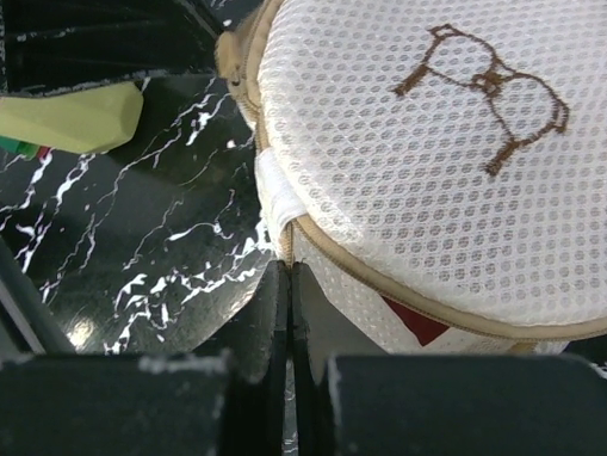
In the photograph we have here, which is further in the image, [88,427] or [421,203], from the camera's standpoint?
[421,203]

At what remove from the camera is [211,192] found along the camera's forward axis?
319 mm

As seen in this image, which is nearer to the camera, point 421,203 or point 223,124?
point 421,203

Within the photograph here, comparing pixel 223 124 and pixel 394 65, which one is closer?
pixel 394 65

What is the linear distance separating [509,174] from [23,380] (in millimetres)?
135

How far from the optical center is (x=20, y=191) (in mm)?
388

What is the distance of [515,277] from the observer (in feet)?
0.430

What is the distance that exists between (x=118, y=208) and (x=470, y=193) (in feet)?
0.928

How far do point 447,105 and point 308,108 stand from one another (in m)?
0.043

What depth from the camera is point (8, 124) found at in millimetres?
261

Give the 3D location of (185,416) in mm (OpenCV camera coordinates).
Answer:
(-8, 13, 32)

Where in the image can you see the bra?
(413, 321)

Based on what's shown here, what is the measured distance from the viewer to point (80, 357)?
35 millimetres

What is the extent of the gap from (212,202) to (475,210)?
21.5cm

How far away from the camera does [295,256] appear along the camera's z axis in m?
0.140

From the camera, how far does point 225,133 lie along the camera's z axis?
31.9 centimetres

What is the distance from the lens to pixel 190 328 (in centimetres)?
31.5

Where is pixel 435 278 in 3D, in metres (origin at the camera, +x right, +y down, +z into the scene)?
(0.036, 0.014, 0.128)
